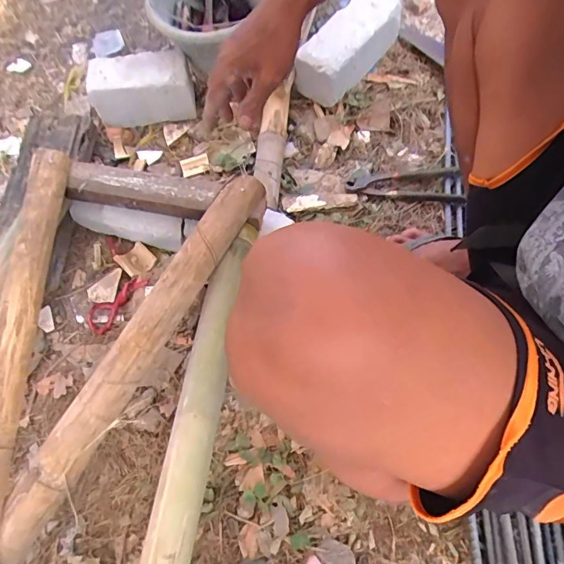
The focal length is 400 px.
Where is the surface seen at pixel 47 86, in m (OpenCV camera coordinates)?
(-0.548, -0.458, 0.939)

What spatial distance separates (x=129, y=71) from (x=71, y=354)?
55.4 cm

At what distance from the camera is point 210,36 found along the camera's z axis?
2.501 feet

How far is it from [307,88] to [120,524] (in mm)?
849

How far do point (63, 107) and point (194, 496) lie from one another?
883mm

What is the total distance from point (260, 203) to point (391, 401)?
46.9 centimetres

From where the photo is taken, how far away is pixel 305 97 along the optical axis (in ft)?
2.85

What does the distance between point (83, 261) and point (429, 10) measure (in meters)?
0.98

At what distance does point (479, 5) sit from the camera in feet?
1.16

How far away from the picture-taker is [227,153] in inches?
32.73

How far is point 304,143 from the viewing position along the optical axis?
845 mm

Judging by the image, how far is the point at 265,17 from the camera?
0.41m

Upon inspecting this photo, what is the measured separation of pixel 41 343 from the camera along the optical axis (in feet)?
2.25

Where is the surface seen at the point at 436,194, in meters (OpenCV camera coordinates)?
(0.291, -0.165, 0.764)

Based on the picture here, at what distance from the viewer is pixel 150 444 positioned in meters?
0.62

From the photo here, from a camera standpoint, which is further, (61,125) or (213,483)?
(61,125)

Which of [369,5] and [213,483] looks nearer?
[213,483]

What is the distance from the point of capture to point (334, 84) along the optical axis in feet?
2.68

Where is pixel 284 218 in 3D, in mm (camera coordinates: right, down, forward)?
(4, -115, 729)

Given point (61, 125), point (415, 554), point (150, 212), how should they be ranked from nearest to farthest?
point (415, 554) → point (150, 212) → point (61, 125)

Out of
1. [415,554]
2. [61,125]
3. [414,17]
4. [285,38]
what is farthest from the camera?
[414,17]

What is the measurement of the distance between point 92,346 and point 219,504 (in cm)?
33.4

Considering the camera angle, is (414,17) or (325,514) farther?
(414,17)
